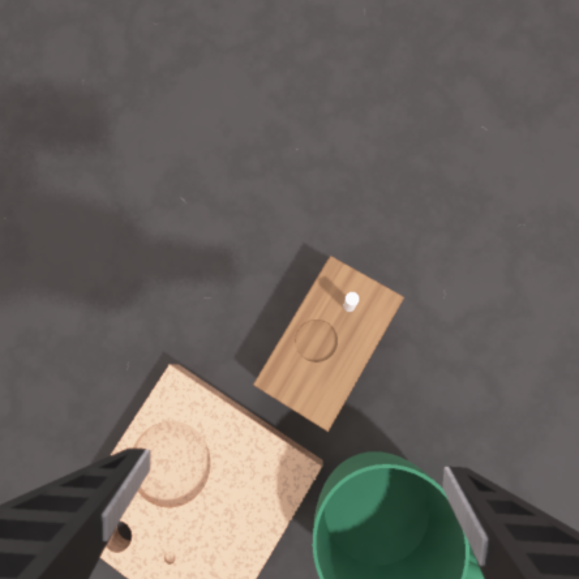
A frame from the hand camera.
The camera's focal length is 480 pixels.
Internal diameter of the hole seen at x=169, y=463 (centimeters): 5.0 cm
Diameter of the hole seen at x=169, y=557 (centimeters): 0.7 cm
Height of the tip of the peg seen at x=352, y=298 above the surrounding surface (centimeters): 3.1 cm
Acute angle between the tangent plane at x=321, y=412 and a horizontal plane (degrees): 0°
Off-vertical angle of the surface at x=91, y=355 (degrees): 90°
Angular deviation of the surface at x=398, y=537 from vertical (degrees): 90°
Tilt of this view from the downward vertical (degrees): 10°
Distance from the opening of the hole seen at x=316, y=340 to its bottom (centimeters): 0.3 cm
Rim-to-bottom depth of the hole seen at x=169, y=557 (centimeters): 0.4 cm
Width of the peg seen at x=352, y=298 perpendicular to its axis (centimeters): 0.7 cm
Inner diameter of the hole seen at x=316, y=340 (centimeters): 2.5 cm
